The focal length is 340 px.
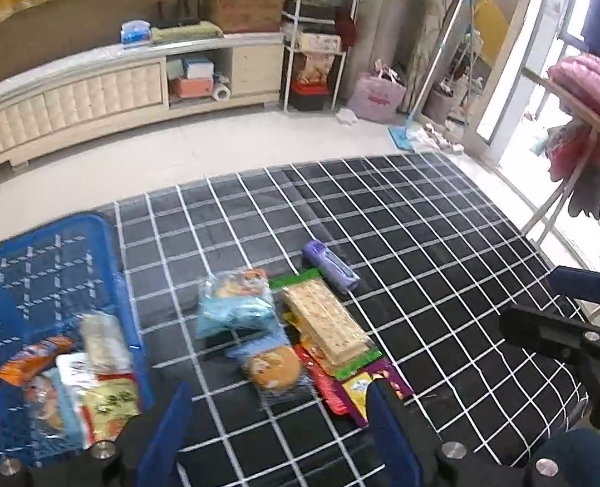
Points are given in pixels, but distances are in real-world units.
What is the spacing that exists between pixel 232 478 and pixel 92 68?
1547mm

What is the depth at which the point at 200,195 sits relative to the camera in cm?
51.0

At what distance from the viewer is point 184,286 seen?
392 millimetres

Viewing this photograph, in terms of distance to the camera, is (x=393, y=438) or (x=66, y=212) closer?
(x=393, y=438)

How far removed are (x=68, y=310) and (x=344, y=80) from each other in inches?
71.51

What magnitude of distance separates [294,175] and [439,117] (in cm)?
194.6

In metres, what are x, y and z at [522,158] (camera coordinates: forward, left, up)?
(1.764, -1.383, 0.581)

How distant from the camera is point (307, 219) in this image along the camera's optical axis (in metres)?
0.50

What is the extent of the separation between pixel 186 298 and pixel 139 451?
0.33 metres

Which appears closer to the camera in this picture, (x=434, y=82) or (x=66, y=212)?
(x=66, y=212)

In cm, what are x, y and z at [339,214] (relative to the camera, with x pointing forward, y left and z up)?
(52.1, -6.0, 4.5)

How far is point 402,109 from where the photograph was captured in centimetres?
190.9

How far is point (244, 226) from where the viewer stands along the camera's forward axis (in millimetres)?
475

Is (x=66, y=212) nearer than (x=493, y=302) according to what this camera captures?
No

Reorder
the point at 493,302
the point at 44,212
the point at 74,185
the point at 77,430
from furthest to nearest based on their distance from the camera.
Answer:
the point at 74,185
the point at 44,212
the point at 493,302
the point at 77,430

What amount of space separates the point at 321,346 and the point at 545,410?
0.33 m

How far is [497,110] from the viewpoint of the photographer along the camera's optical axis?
5.268 feet

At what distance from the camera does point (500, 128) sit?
5.345 feet

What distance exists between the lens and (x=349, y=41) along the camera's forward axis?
1548mm

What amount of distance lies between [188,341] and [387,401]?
293 millimetres

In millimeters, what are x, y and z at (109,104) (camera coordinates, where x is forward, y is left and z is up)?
(1291, 837, 668)

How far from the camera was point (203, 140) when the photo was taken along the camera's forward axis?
1445 mm

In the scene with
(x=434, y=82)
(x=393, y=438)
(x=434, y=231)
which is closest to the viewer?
(x=393, y=438)
